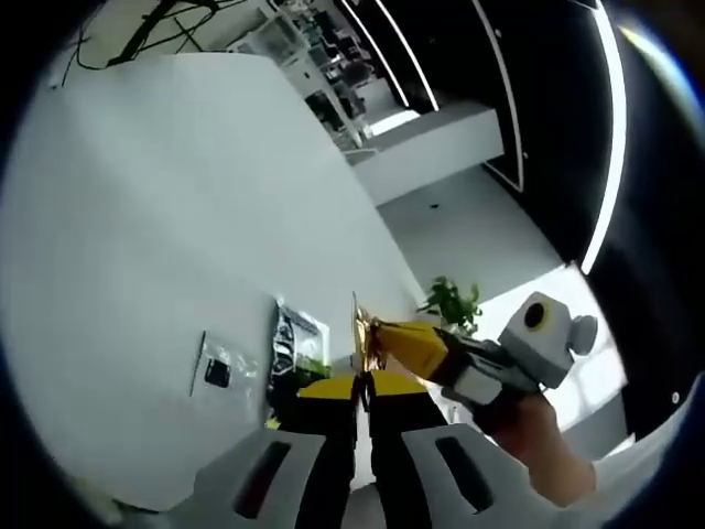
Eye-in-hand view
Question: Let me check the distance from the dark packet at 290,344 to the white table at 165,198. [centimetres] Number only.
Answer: 21.4

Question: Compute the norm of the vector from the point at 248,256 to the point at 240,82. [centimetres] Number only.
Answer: 44.3

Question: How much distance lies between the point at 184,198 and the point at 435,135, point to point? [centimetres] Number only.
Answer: 302.4

